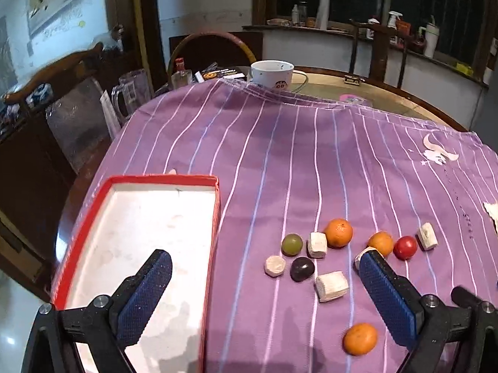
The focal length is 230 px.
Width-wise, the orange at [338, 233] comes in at 4 cm.
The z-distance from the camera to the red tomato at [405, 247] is 25 cm.
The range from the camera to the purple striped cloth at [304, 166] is 39 cm.
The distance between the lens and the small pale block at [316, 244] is 26 cm.
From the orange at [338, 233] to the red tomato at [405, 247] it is 10 cm.
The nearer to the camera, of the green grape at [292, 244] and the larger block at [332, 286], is the larger block.
